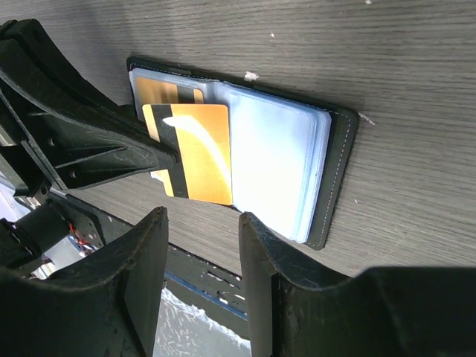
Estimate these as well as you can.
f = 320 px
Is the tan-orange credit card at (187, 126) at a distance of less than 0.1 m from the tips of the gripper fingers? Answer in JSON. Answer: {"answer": true}
